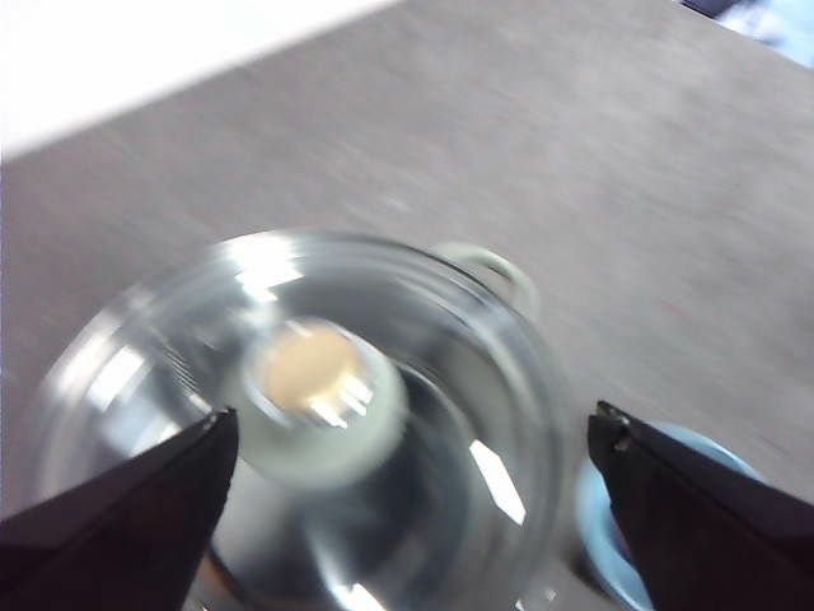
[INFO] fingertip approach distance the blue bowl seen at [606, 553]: 16.8 cm.
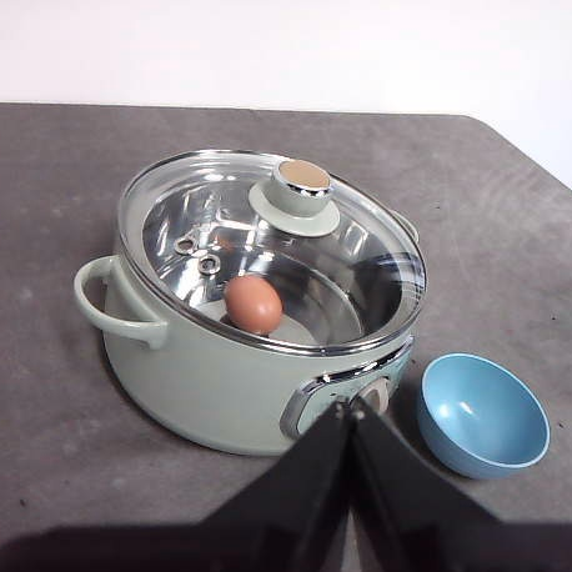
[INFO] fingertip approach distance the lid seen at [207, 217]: 34.3 cm.
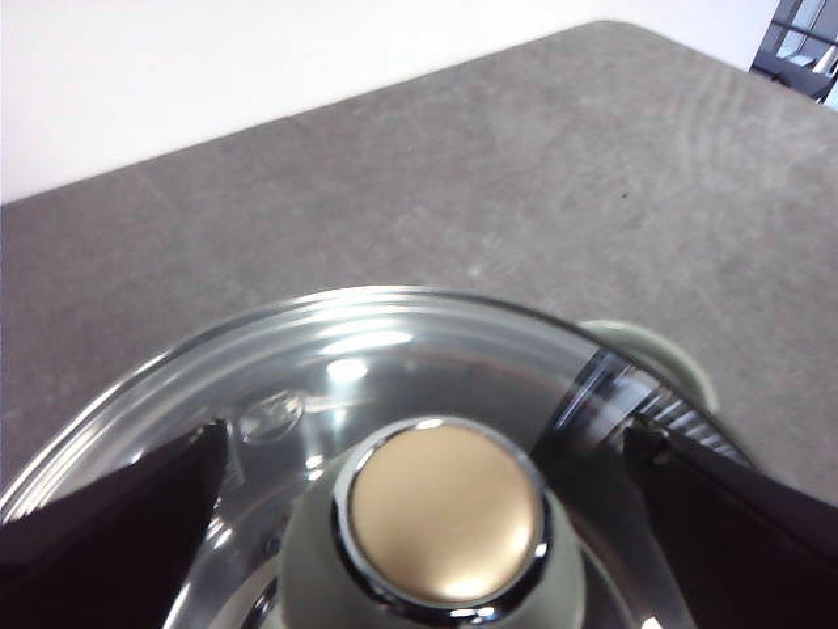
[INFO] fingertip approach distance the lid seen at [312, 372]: 9.3 cm.
